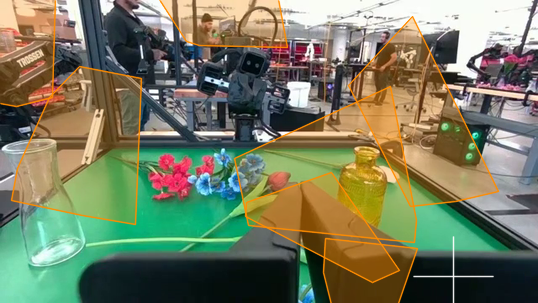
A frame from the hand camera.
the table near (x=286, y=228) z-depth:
0.067 metres
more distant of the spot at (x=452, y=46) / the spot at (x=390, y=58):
the spot at (x=390, y=58)
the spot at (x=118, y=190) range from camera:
0.502 metres
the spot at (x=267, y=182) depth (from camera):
0.512 metres
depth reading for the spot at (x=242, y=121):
0.743 metres
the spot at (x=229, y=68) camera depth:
0.577 metres
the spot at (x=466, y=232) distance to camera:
0.410 metres
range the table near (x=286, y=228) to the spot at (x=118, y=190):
0.520 metres
